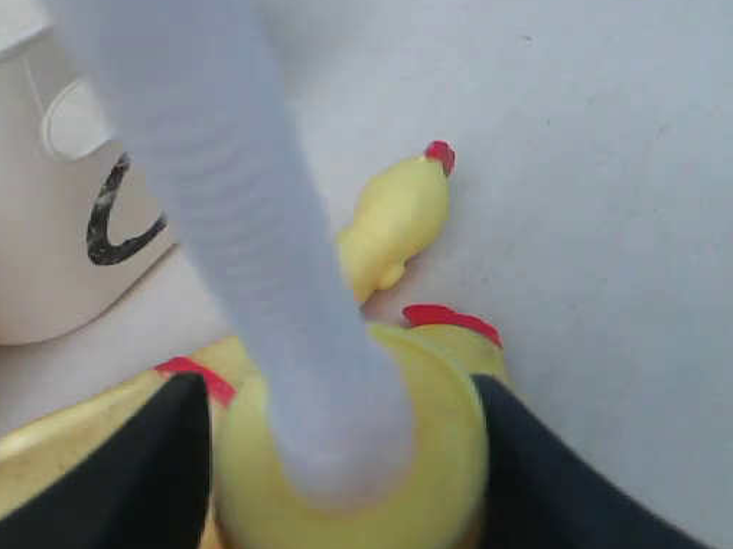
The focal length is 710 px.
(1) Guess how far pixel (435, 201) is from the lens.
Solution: About 11.5 in from the camera.
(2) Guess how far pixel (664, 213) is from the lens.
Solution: About 14.4 in from the camera.
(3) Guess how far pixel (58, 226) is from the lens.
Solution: About 9.4 in from the camera.
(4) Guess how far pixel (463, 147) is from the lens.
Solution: About 15.2 in from the camera.
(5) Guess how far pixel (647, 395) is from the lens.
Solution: About 11.8 in from the camera.
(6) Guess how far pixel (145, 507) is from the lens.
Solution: About 3.3 in from the camera.
